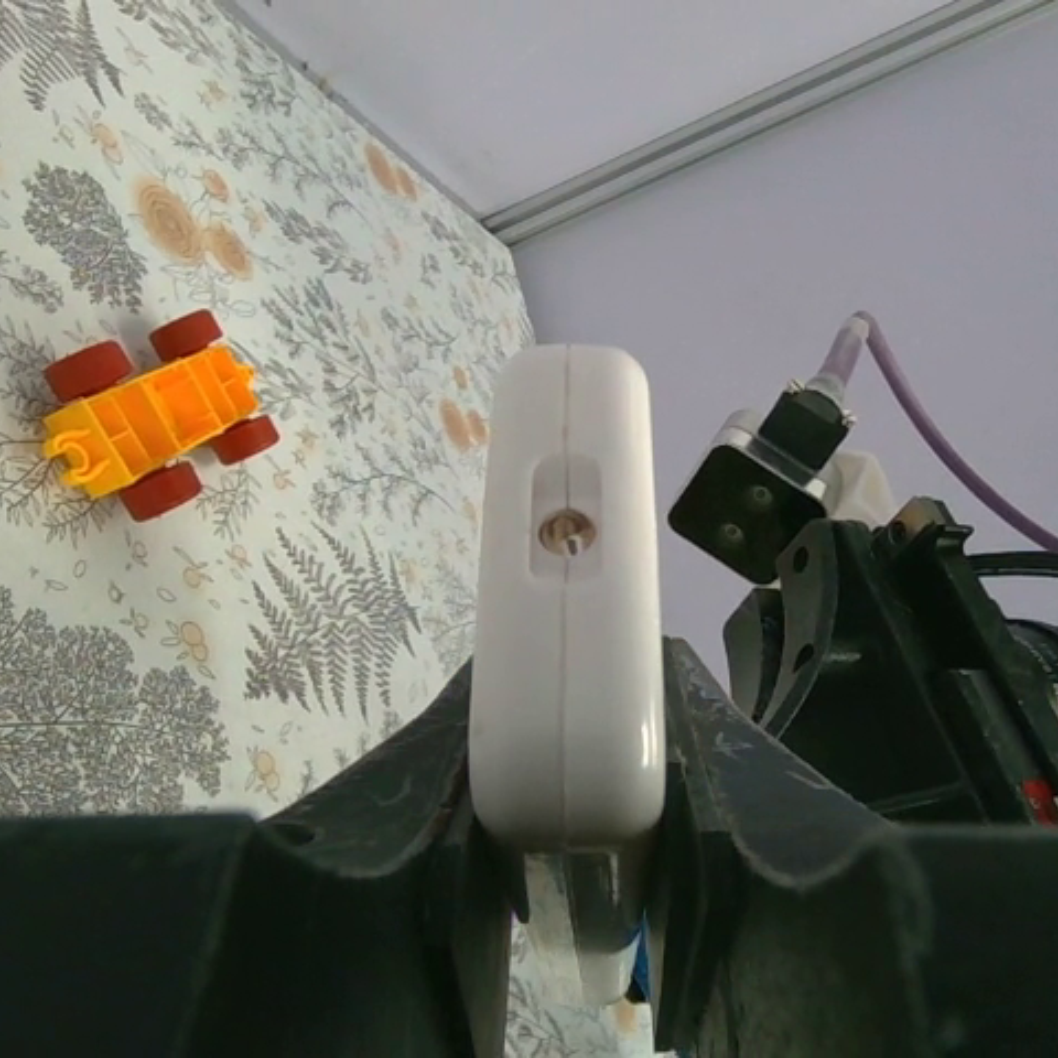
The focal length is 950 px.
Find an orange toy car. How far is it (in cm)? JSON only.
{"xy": [153, 413], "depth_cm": 35.0}
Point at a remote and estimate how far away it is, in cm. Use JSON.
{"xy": [565, 596], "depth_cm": 8.5}
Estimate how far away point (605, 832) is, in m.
0.081
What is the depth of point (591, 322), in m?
0.934
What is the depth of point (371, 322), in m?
0.599
